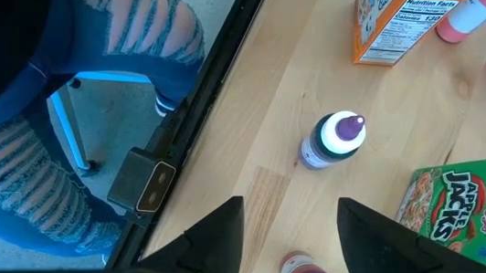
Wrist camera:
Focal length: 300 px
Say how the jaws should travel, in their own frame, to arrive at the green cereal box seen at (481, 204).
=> Right: 5.1 inches, down: 1.5 inches and forward: 2.9 inches.
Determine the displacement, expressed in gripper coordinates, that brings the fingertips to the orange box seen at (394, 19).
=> Right: 3.4 inches, up: 3.0 inches and forward: 6.1 inches.
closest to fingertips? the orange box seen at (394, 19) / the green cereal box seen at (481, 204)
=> The green cereal box.
